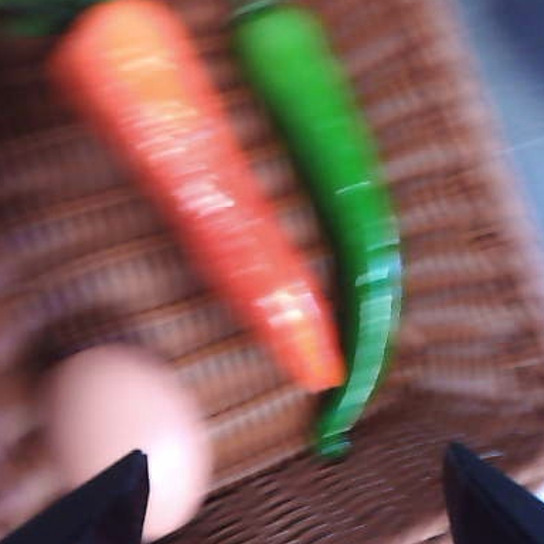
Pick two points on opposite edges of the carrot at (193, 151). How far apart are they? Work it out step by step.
Real size: about 13.6 cm
Edge pixels: (86, 10), (336, 337)
Size in pixels = sqrt((336 - 86)^2 + (337 - 10)^2) = 412 px
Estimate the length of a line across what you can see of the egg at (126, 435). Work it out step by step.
Real size: about 6.2 cm
Edge pixels: (84, 350), (174, 530)
Size in pixels = sqrt((174 - 84)^2 + (530 - 350)^2) = 201 px
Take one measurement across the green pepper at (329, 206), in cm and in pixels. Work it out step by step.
Real size: about 14.6 cm
Edge pixels: (288, 2), (369, 399)
Size in pixels = sqrt((369 - 288)^2 + (399 - 2)^2) = 405 px
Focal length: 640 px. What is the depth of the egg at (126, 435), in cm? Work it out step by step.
Distance = focal length * real size / size in pixels = 640 * 6.2 / 201 = 19.7 cm
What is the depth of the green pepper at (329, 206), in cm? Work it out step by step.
Distance = focal length * real size / size in pixels = 640 * 14.6 / 405 = 23.1 cm
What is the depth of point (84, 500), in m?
0.101
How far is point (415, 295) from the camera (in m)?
0.262
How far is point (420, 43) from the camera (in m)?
0.226
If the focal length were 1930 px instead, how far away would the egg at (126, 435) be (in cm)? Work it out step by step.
Distance = focal length * real size / size in pixels = 1930 * 6.2 / 201 = 59.5 cm
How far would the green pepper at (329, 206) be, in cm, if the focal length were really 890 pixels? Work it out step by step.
Distance = focal length * real size / size in pixels = 890 * 14.6 / 405 = 32.1 cm
